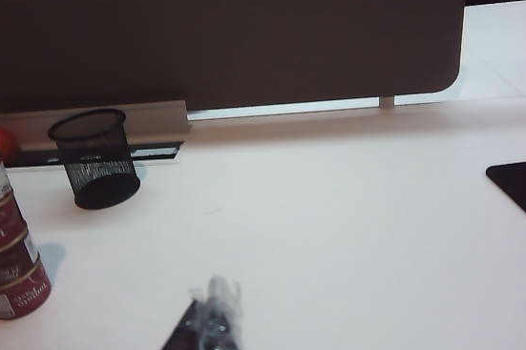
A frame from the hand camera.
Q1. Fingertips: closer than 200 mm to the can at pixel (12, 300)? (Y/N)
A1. N.

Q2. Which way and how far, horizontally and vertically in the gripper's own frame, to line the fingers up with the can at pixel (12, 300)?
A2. Left: 200 mm, down: 241 mm.

